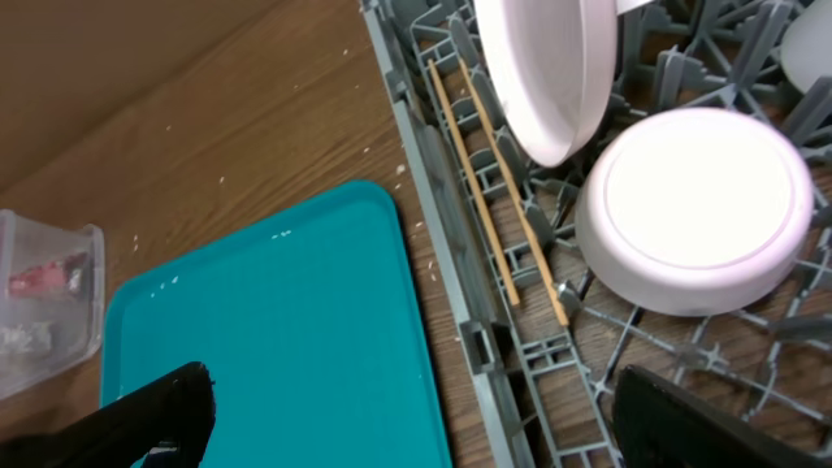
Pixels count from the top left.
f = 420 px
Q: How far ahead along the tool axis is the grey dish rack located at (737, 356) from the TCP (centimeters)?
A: 13.1
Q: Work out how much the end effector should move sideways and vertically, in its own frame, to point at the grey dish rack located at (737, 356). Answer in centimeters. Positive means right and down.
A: 19.9, 10.5
